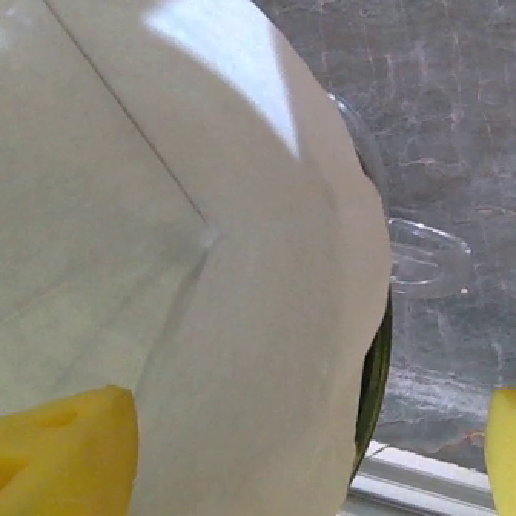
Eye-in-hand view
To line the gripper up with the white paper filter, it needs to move 4.6 cm to the left.
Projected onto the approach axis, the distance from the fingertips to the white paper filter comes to 2.0 cm.
